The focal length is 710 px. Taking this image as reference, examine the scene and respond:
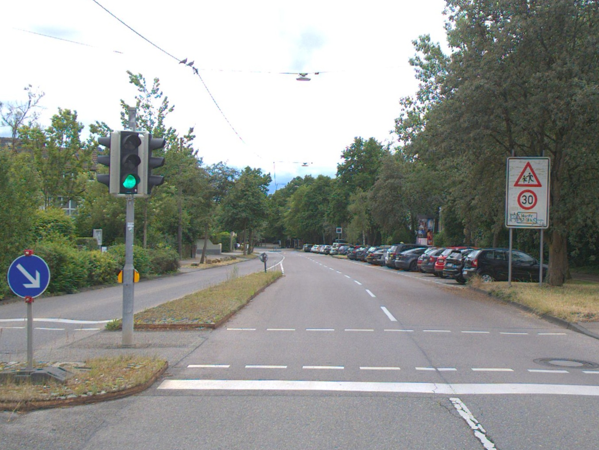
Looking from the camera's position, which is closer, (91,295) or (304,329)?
(304,329)

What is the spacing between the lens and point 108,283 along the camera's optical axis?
25078mm

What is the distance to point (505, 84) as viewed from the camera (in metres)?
19.7

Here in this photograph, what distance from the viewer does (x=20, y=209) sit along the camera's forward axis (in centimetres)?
1752

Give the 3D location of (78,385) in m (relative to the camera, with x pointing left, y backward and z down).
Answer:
(2.13, -7.06, 1.48)

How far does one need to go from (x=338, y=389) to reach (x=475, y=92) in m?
14.0

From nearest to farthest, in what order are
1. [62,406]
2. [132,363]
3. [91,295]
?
[62,406]
[132,363]
[91,295]

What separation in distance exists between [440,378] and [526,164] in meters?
14.1

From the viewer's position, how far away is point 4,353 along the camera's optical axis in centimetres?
1008

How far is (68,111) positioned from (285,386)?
44.1 metres

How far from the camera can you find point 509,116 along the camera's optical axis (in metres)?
24.1

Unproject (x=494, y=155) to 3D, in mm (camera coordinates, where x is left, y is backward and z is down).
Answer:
(-6494, -23434, -2185)

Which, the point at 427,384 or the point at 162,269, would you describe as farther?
the point at 162,269

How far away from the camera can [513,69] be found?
19.9m

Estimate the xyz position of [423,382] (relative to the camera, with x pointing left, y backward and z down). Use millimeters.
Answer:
(-1368, -7785, 1651)

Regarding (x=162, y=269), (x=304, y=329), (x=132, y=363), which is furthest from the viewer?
(x=162, y=269)

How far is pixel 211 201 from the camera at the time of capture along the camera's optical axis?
47.5 m

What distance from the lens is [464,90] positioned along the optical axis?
20.1 m

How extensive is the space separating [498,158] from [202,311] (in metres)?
13.2

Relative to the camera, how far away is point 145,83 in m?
31.7

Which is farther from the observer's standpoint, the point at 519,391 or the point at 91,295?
the point at 91,295

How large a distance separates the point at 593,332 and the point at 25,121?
144 ft

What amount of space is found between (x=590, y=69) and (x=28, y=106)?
1584 inches
